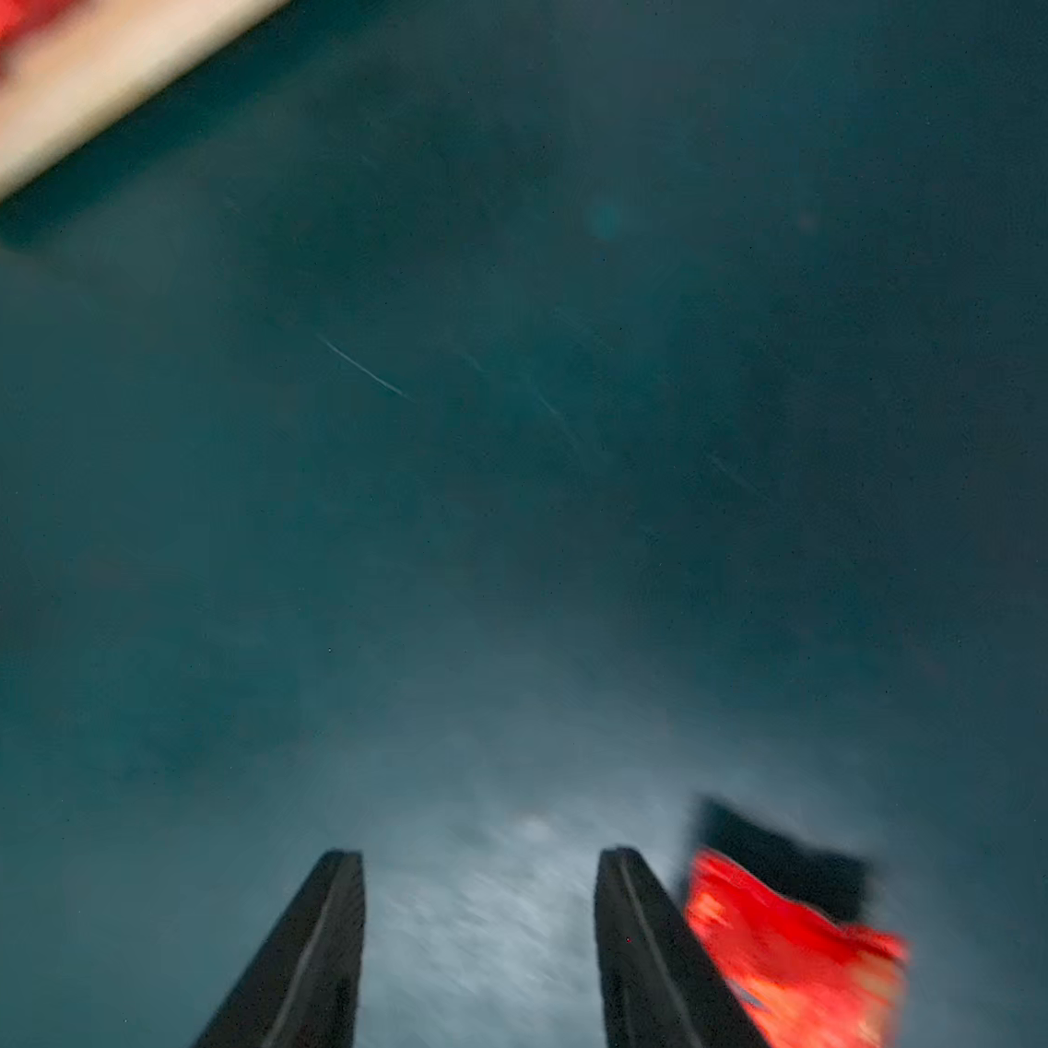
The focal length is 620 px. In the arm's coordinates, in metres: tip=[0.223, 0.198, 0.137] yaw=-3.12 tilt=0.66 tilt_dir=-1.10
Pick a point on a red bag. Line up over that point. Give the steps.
Red bag: at (797, 965)
Spot straight below the gripper: (581, 742)
Error right in the picture ≈ 0.061 m
Error up in the picture ≈ -0.049 m
Picture right, in the arm's axes = (cos(yaw), sin(yaw)) = (cos(-3.12), sin(-3.12)) = (-1.000, -0.022)
Picture up, in the arm's axes = (-sin(yaw), cos(yaw)) = (0.022, -1.000)
Move = error right × picture right + error up × picture up = 0.061 × (-1.000, -0.022) + (-0.049) × (0.022, -1.000) = (-0.062, 0.048) m
New position = tip + move = (0.223, 0.198) + (-0.062, 0.048) = (0.161, 0.246) m
Distance to move = √((-0.062)² + 0.048²) = 0.078 m
Lined up before the move (within 0.02 m)? 0.078 ≥ 0.02, so no
